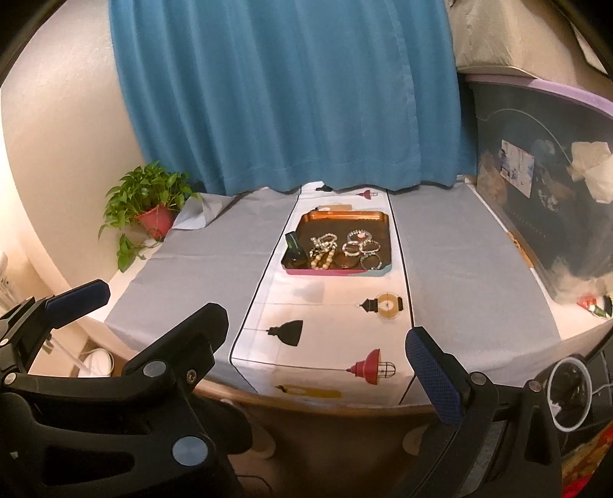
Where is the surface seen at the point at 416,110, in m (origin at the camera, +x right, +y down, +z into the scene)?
(0.342, -0.466, 0.573)

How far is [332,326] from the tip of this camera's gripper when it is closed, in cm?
30.0

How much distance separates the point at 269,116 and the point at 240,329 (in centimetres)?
66.2

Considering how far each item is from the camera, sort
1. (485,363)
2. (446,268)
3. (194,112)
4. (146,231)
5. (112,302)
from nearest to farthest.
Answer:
(485,363) → (446,268) → (112,302) → (194,112) → (146,231)

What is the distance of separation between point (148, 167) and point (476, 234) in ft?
3.77

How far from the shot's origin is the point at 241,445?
47.7cm

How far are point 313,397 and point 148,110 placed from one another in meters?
1.15

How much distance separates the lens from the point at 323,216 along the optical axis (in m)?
0.71

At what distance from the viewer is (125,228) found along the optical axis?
758 millimetres

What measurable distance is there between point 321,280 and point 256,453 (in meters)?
0.63

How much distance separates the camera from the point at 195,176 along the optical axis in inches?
34.34

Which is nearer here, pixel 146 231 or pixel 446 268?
pixel 446 268

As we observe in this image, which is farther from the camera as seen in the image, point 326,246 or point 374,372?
point 326,246

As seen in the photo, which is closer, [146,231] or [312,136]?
[312,136]

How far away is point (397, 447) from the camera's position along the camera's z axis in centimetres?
56.2

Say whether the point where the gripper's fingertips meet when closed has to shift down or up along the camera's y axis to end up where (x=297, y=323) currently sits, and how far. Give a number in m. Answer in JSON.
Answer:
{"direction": "down", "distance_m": 0.084}

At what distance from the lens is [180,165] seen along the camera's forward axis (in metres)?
0.83

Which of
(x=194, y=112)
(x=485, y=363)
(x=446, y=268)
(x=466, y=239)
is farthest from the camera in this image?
(x=194, y=112)

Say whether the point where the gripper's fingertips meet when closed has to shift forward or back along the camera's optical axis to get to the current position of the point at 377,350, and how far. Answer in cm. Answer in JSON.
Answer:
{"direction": "forward", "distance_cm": 22.8}

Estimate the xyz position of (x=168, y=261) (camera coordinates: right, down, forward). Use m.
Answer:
(-0.466, 0.006, 0.694)

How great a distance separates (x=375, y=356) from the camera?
34.9 cm

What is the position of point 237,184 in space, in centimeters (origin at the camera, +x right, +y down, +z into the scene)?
(-28.0, -30.0, 88.8)

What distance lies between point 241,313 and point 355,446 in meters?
0.62

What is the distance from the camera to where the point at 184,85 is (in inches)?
23.86

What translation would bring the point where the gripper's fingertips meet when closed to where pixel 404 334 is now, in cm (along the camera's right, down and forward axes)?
(16.7, 9.3, 23.9)

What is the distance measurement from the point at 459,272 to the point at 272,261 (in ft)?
1.47

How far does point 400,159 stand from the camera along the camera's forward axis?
0.66 meters
